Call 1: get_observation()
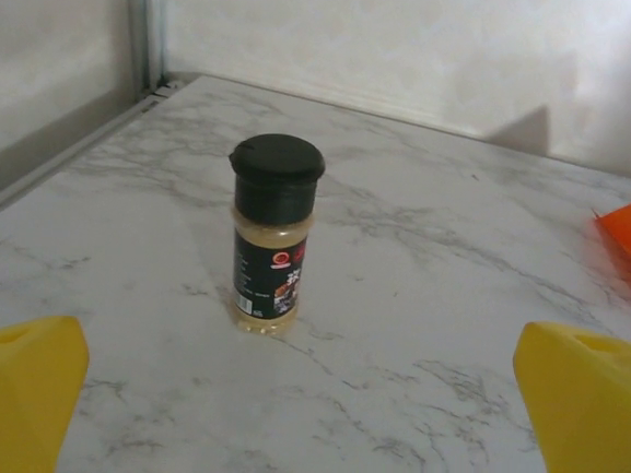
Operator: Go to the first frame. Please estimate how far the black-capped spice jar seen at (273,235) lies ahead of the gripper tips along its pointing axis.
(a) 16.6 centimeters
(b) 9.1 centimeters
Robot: (b) 9.1 centimeters
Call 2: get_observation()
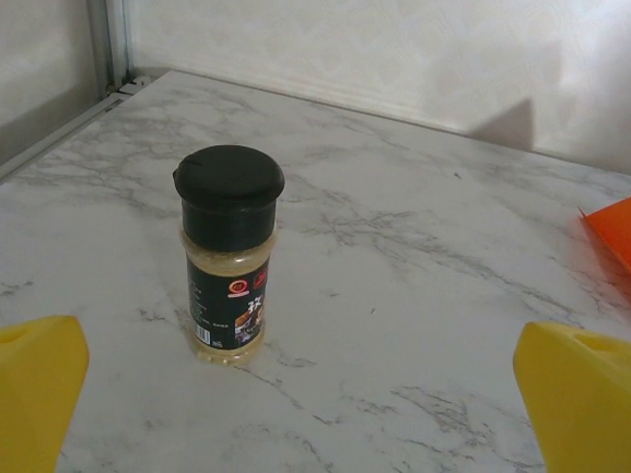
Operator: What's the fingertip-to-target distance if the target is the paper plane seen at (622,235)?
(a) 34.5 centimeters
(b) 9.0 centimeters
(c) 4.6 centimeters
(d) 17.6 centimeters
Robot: (a) 34.5 centimeters
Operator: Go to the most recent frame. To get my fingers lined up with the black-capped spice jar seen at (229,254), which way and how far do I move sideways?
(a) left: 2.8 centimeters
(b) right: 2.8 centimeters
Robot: (a) left: 2.8 centimeters
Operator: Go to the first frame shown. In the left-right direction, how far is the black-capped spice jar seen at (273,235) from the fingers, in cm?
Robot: left: 1.2 centimeters
